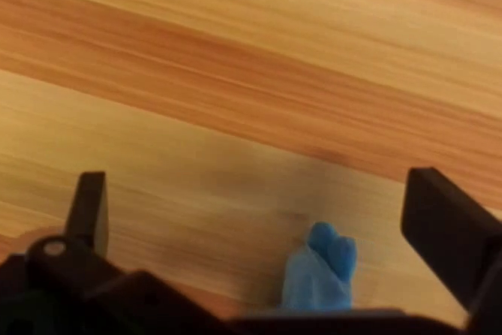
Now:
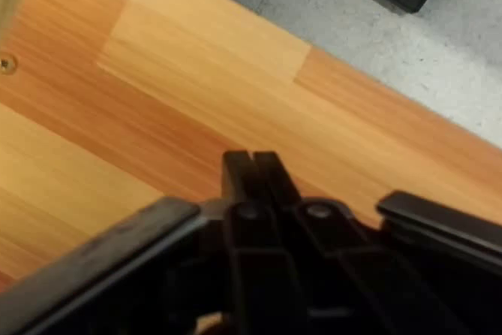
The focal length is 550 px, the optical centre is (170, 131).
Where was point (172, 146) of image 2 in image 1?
[141, 56]
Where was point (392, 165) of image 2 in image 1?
[397, 19]
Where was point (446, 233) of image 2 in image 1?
on the gripper
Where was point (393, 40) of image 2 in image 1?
out of view
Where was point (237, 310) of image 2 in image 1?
on the gripper
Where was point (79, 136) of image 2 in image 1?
[35, 68]
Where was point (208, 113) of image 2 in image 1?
[172, 8]
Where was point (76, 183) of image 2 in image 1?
[45, 122]
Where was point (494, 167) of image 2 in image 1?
out of view
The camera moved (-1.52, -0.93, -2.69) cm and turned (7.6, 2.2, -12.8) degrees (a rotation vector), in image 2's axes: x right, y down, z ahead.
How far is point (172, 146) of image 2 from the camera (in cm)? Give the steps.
Same point in image 1: (141, 56)
Lens distortion: small
Without the rotation = (141, 56) rotated by (-7.6, -2.2, 12.8) degrees = (129, 122)
Parallax in x = 129 - 172 = -43 px
Pixels from centre = 129 - 170 = -41 px
Depth = (focal length * move right - pixels from centre * move ahead) / parallax = (550 * (-1.52) - (-41) * (-2.69)) / (-43) = (-836 - 110.29) / (-43) = -946.29 / (-43) = 22.0 cm
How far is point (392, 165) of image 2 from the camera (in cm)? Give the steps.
Same point in image 1: (397, 19)
Lens distortion: small
Without the rotation = (397, 19) rotated by (-7.6, -2.2, 12.8) degrees = (381, 143)
Parallax in y = 143 - 165 = -22 px
Pixels from centre = 143 - 131 = 12 px
Depth = (focal length * move down - pixels from centre * move ahead) / parallax = (550 * (-0.93) - 12 * (-2.69)) / (-22) = (-511.5 - (-32.28)) / (-22) = -479.22 / (-22) = 21.8 cm
